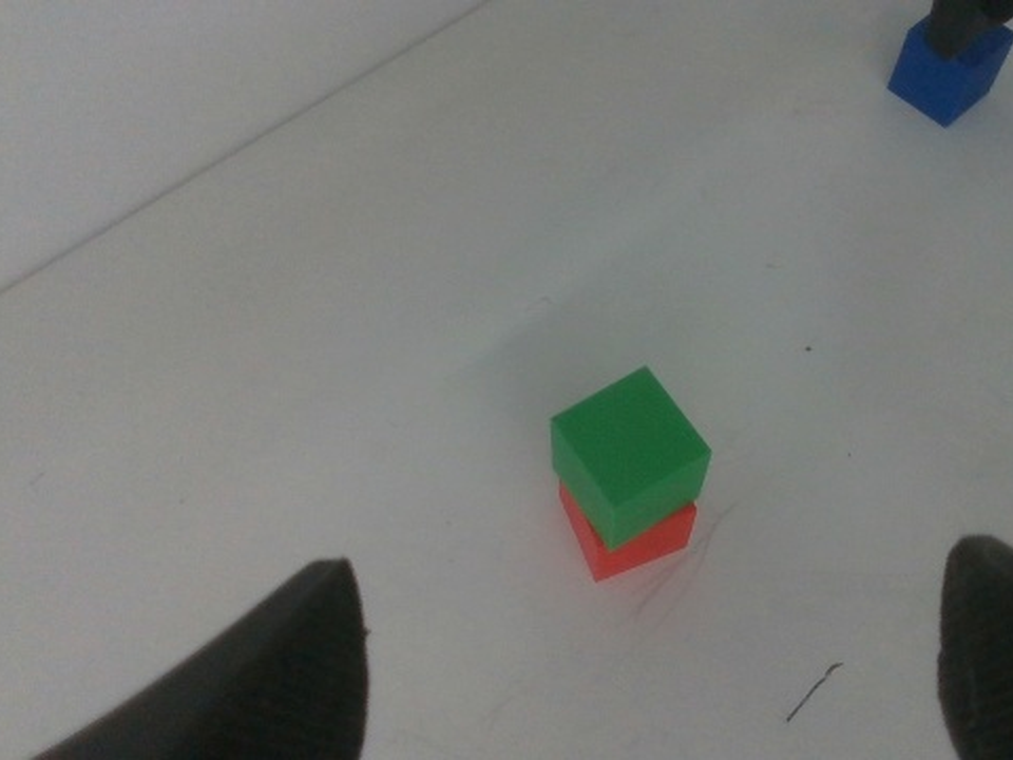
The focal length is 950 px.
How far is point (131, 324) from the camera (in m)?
0.560
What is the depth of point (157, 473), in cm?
51.7
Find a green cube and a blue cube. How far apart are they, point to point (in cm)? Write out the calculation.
Green cube: pixel (632, 450), depth ~ 40.7 cm
Blue cube: pixel (940, 85), depth ~ 63.5 cm
Difference in the image plane ~ 30.4 cm
Depth difference = 63.5 - 40.7 = 22.8 cm
Total distance = sqrt(difference in the image plane**2 + depth difference**2) = sqrt(30.4**2 + 22.8**2) = 38.0 cm
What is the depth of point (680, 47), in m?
0.702
